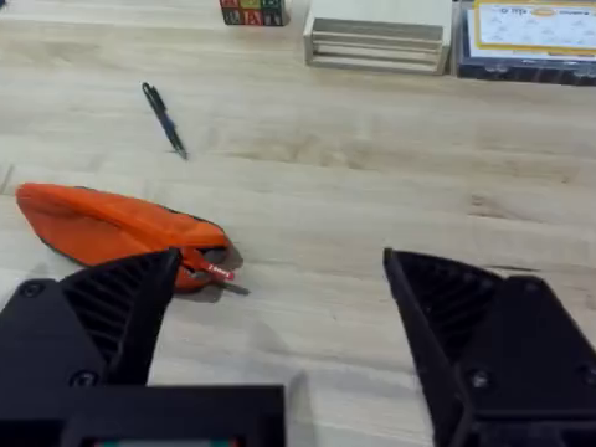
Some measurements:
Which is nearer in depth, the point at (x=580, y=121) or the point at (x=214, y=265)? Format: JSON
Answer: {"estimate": "point at (x=214, y=265)"}
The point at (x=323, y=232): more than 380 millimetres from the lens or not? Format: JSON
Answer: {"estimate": true}
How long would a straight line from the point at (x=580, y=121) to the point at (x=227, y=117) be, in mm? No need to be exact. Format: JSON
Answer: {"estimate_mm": 436}
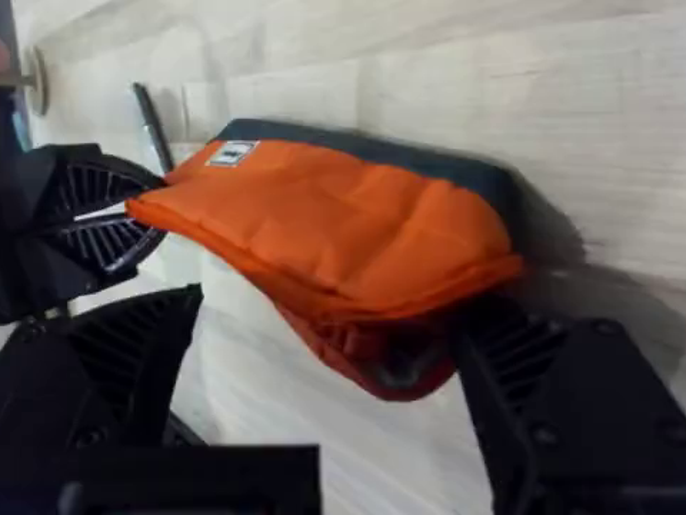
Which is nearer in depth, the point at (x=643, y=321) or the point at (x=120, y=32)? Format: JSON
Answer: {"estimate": "point at (x=643, y=321)"}
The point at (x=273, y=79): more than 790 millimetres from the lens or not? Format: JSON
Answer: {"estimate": false}
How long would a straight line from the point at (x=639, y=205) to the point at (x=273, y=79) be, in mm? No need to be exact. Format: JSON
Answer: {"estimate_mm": 222}
